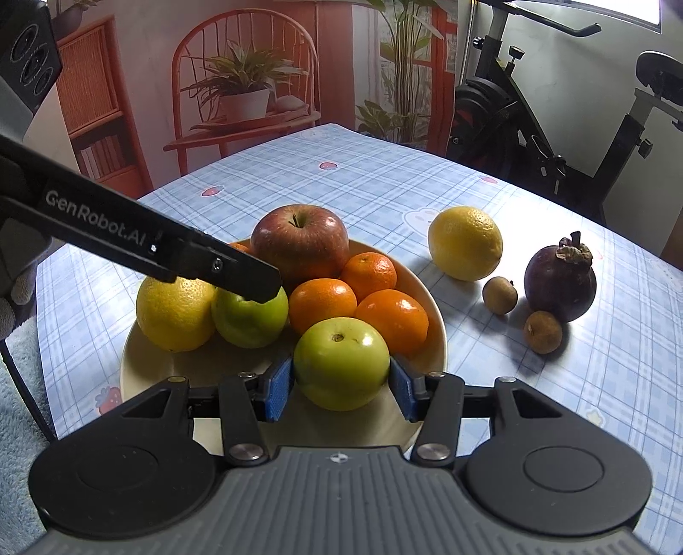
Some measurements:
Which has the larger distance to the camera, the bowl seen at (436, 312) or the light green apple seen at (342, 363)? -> bowl
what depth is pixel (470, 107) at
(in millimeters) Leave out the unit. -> 973
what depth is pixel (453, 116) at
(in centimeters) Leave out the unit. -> 98
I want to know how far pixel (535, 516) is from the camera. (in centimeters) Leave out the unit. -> 3
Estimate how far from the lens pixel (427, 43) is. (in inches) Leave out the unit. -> 31
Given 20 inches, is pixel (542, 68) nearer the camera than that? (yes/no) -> no
